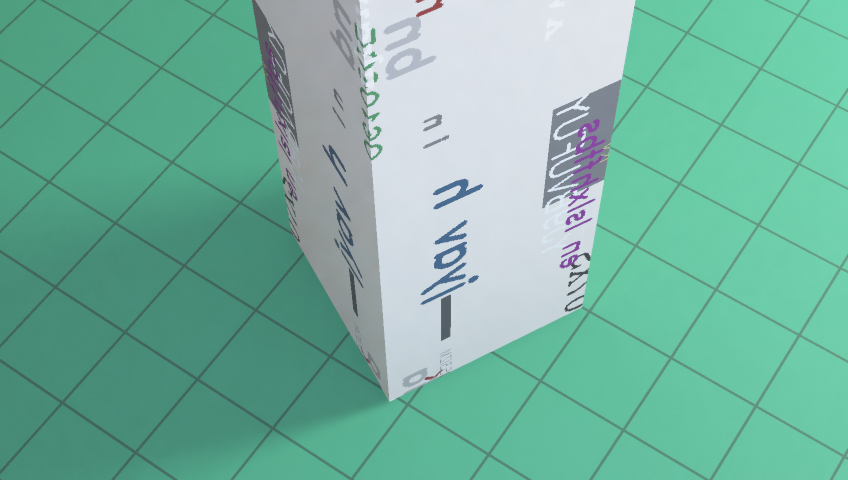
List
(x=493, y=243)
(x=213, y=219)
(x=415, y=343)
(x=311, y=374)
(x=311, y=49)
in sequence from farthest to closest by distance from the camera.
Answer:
(x=213, y=219) > (x=311, y=374) > (x=415, y=343) > (x=493, y=243) > (x=311, y=49)

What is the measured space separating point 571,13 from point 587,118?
0.147ft

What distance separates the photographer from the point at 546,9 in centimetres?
30.3

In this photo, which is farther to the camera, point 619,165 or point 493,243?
point 619,165

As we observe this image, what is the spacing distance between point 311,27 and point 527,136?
0.061 metres

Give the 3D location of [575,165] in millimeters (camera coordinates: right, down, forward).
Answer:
(39, -19, 365)

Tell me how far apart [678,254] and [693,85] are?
68 mm

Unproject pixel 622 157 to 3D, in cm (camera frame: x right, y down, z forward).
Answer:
(6.6, -2.7, 46.9)

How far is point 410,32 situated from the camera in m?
0.286

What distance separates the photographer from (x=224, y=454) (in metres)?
0.415

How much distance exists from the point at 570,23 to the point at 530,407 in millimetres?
147

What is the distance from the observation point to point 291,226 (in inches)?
17.72

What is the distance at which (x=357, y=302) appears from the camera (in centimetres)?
40.2

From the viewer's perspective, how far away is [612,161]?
1.537 feet

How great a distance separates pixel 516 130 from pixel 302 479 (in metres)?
0.134

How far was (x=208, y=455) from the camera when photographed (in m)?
0.415

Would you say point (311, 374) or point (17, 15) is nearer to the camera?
point (311, 374)

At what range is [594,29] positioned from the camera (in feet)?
1.046

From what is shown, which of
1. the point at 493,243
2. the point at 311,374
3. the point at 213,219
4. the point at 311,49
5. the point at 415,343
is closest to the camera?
the point at 311,49

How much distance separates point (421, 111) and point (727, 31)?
8.66 inches

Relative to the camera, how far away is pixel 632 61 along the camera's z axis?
490 millimetres

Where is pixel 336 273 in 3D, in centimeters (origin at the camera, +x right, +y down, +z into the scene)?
(-2.6, 1.0, 41.3)
